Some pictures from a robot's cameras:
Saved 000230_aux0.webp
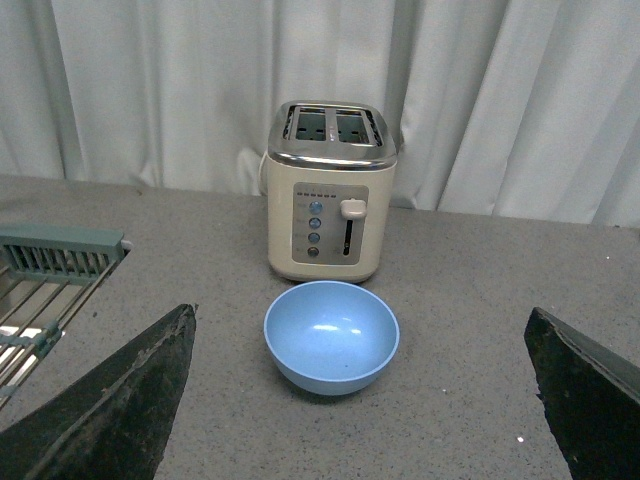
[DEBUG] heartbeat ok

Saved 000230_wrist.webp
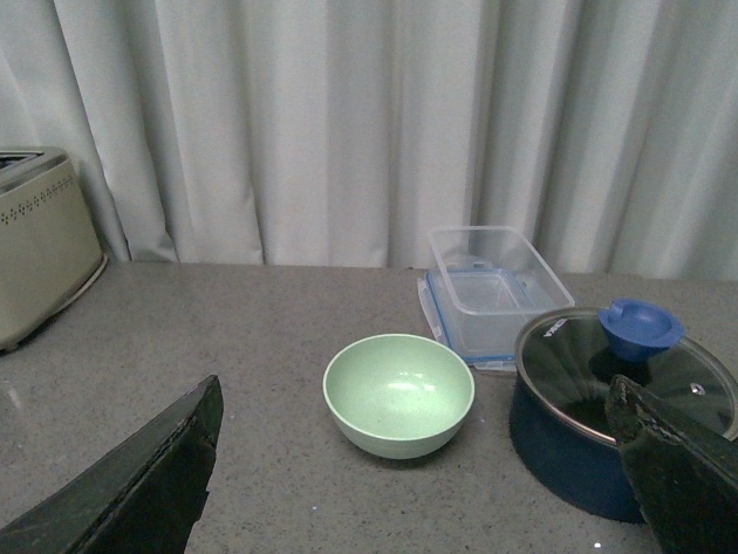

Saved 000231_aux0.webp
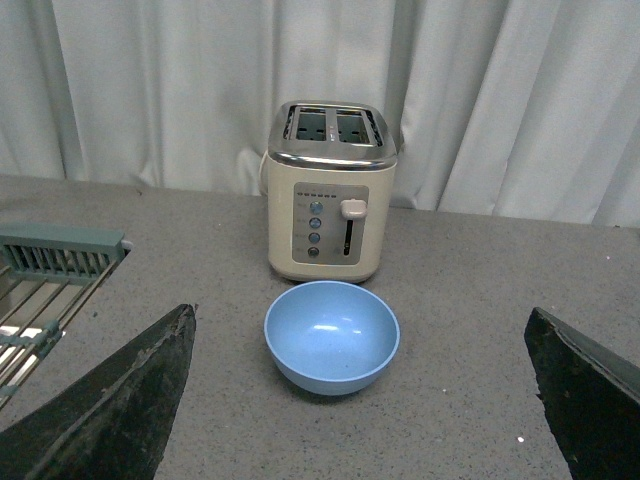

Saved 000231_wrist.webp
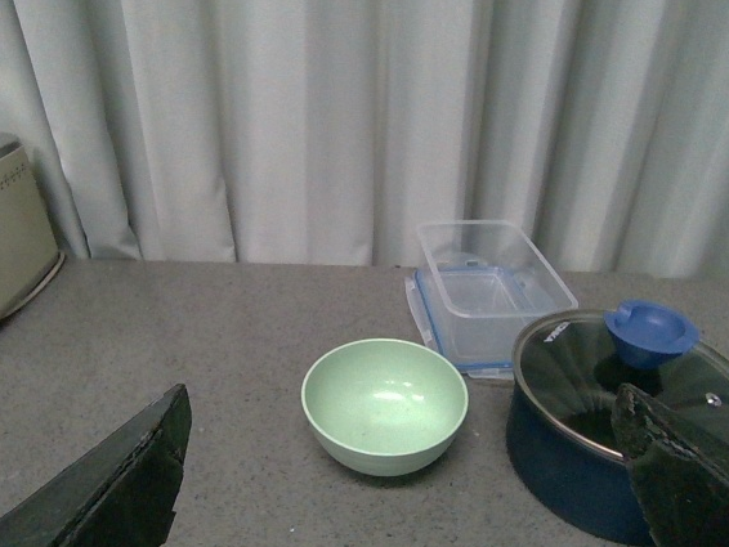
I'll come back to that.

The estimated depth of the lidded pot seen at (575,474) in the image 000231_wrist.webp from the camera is 35 centimeters.
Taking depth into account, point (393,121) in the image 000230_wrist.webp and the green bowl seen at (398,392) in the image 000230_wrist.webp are 36 centimeters apart.
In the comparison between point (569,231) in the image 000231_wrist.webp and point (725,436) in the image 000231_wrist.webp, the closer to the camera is point (725,436) in the image 000231_wrist.webp.
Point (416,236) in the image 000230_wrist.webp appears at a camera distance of 69 centimeters.
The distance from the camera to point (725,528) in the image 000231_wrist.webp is 8 centimeters.
